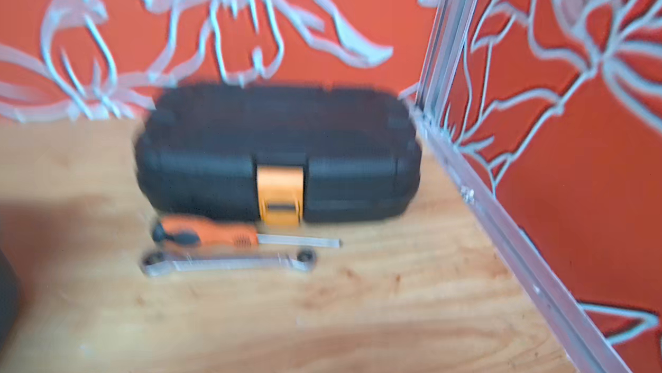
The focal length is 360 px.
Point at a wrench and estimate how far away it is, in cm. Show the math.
Position in the image: (164, 261)
Edges: (140, 263), (316, 257)
Size in the image = √((316 − 140)² + (263 − 257)²) = 176 px
Real size ≈ 14.0 cm
Depth = focal length × real size ÷ size in the image = 360 × 14.0 ÷ 176 = 28.6 cm
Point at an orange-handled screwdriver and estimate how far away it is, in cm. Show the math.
Position in the image: (185, 230)
Edges: (152, 227), (340, 246)
Size in the image = √((340 − 152)² + (246 − 227)²) = 189 px
Real size ≈ 15.4 cm
Depth = focal length × real size ÷ size in the image = 360 × 15.4 ÷ 189 = 29.3 cm
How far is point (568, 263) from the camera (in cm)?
36.1
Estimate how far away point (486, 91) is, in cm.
45.0
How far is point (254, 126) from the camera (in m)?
0.310
